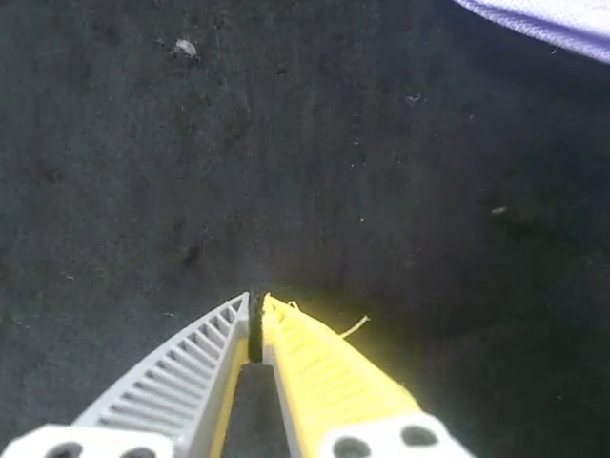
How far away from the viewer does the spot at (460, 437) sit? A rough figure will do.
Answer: 13 cm
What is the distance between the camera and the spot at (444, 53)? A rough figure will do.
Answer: 15 cm
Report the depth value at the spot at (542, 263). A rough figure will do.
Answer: 13 cm
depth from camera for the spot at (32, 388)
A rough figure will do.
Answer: 14 cm
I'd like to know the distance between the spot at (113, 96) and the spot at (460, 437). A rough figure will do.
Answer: 16 cm
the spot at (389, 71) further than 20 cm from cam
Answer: No
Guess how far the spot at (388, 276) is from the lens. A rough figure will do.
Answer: 14 cm
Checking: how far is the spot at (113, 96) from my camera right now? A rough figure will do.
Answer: 15 cm
